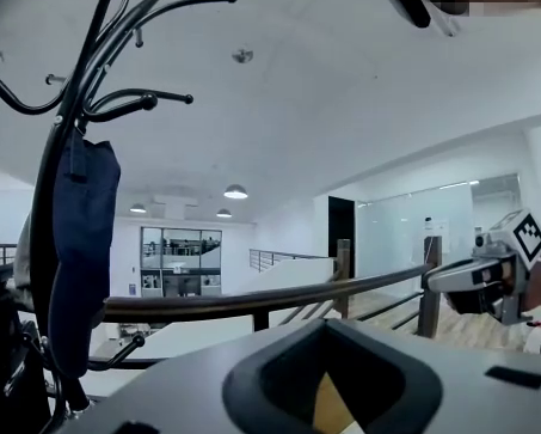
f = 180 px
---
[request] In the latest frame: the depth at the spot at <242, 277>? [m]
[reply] 6.83m.
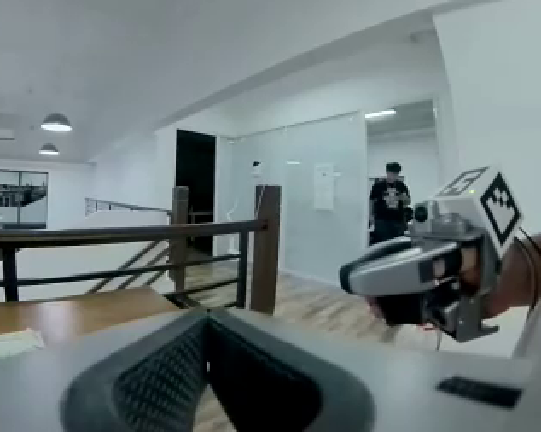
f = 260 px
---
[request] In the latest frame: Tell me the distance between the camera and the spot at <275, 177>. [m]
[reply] 4.39m.
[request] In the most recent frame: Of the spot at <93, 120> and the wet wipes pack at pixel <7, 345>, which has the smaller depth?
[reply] The wet wipes pack at pixel <7, 345>.
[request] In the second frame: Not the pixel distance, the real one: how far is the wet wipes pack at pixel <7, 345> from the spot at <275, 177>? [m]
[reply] 4.17m.
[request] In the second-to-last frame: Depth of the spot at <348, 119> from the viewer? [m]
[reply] 2.48m.
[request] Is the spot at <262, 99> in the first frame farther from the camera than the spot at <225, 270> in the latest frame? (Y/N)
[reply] N.
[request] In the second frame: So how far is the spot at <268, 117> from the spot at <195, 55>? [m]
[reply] 2.17m.
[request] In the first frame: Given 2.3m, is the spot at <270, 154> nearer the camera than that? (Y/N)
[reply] N.
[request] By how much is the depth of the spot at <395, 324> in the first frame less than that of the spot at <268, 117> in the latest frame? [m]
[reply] 3.51m.
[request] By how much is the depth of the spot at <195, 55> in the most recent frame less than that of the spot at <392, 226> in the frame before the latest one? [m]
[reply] 1.11m.
